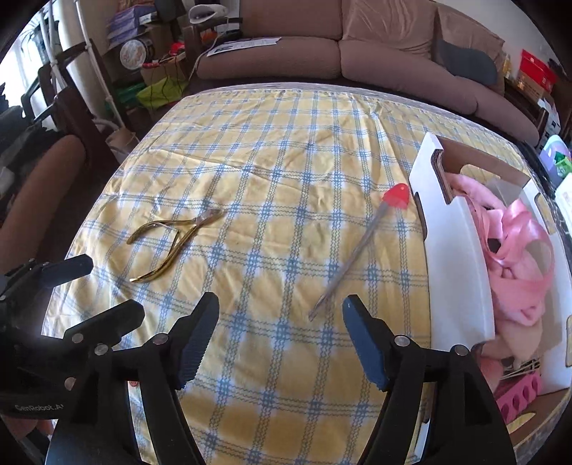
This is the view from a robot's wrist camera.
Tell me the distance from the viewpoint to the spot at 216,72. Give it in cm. about 69.5 cm
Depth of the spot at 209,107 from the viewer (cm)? about 31.2 cm
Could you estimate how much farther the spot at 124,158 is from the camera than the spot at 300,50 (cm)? about 13.4 cm
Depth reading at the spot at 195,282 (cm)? about 15.3 cm
